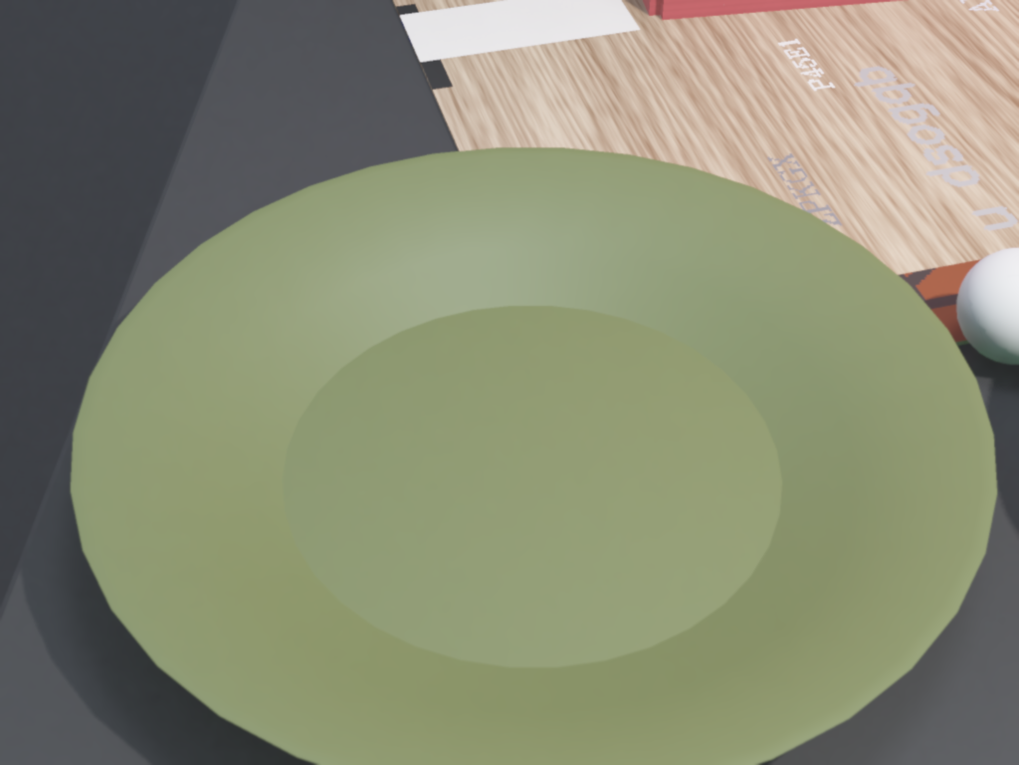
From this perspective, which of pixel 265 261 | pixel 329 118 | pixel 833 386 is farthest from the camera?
pixel 329 118

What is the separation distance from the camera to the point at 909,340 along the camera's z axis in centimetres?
34.6

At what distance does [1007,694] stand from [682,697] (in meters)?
0.067

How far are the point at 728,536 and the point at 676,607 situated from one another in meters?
0.022

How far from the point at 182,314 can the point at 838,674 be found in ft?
0.546

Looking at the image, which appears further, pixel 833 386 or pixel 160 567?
pixel 833 386

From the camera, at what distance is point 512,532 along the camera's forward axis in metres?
0.326

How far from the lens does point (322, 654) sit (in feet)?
0.969

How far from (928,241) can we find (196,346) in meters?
0.188

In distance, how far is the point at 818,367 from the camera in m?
0.353

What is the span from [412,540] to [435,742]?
0.060m

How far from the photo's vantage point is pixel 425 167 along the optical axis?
392mm

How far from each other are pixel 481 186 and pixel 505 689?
145 millimetres

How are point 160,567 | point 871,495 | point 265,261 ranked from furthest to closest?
point 265,261 → point 871,495 → point 160,567

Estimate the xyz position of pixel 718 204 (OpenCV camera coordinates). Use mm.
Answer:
(51, -43, 383)

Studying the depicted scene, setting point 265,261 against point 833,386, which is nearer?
point 833,386

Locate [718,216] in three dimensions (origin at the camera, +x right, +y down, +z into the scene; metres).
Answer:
(0.051, -0.040, 0.382)

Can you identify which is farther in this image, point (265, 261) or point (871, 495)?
point (265, 261)

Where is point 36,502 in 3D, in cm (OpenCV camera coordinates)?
(-46.4, 11.8, 153.7)

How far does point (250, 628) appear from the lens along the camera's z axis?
0.296m

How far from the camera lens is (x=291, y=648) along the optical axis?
294 mm

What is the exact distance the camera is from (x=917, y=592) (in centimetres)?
29.4

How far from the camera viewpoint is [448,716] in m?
0.283
